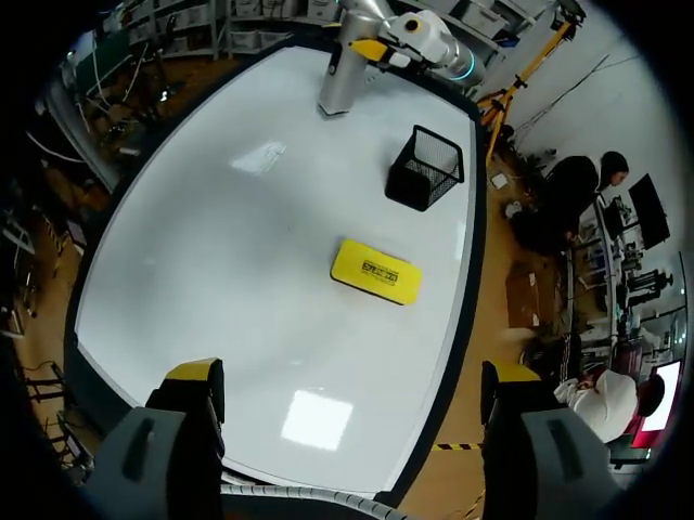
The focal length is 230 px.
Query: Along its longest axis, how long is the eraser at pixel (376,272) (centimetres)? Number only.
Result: 11.0
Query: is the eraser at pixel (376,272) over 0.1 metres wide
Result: No.
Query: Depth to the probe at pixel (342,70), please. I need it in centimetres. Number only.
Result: 23.3
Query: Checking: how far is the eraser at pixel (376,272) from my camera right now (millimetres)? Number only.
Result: 271
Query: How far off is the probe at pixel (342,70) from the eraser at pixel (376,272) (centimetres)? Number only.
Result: 28.6
